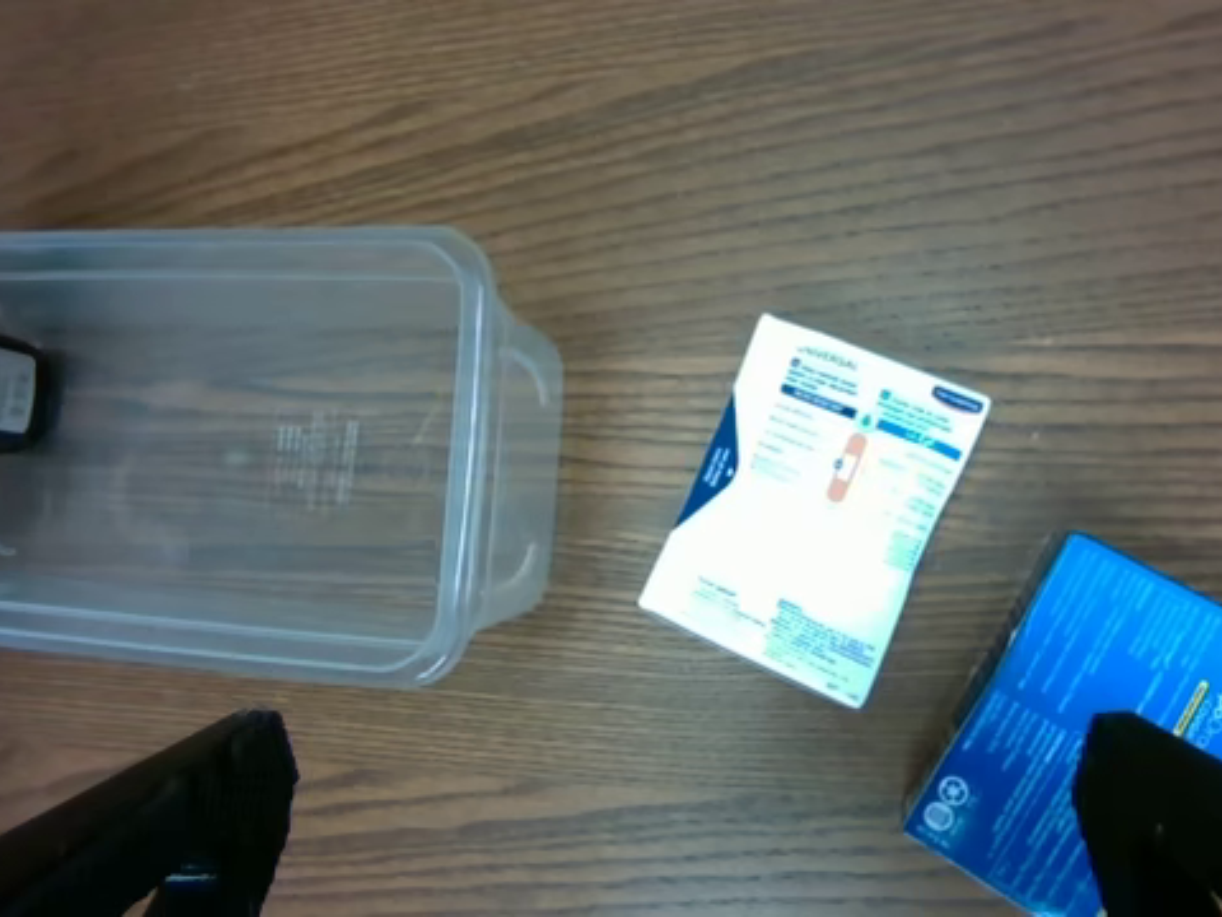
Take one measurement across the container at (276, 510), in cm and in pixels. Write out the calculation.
Actual span: about 13.4 cm
Edge pixels: (213, 233), (213, 668)
Span in pixels = 668 - 233 = 435 px
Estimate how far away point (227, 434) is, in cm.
36.3
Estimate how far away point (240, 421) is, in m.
0.362
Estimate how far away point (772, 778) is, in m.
0.301
